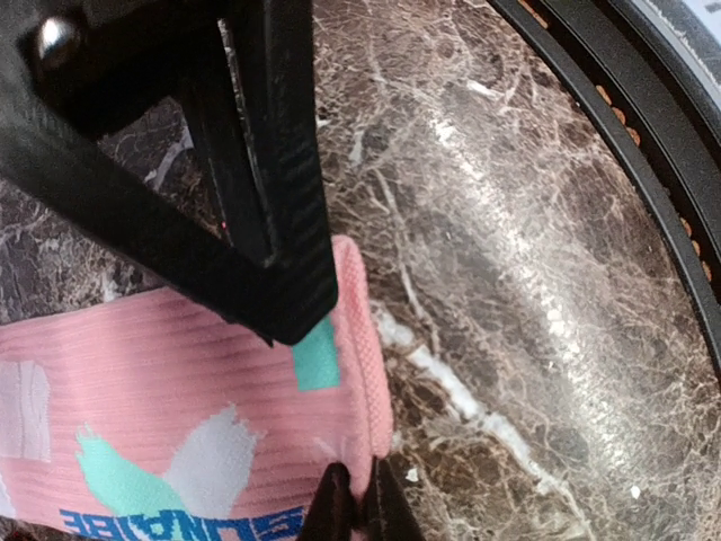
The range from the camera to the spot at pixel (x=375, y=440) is 89 millimeters.
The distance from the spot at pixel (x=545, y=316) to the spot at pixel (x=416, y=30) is 99 millimeters.
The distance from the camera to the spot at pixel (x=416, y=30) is 111 millimeters.
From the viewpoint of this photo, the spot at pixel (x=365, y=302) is 101 millimeters away.
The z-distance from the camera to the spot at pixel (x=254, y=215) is 70 millimeters.
